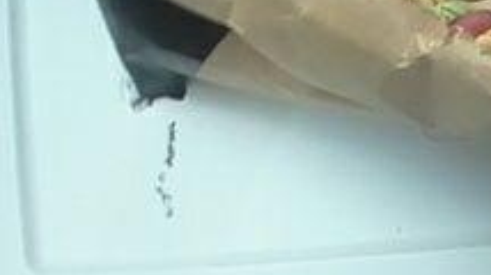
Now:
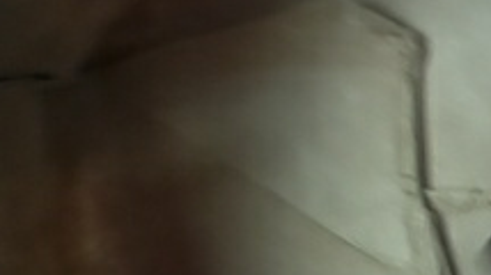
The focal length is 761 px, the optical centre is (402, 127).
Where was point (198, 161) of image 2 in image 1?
out of view
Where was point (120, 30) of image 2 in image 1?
out of view
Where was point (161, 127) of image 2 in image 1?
out of view
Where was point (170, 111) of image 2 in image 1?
out of view
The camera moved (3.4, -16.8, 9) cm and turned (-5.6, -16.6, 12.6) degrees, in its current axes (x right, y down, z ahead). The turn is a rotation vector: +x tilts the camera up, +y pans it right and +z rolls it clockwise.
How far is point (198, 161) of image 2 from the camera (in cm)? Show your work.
Same point in image 1: out of view, so can't triangulate
Depth ≈ 20.3 cm
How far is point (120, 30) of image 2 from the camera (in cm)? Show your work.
Same point in image 1: out of view, so can't triangulate
Depth ≈ 20.1 cm
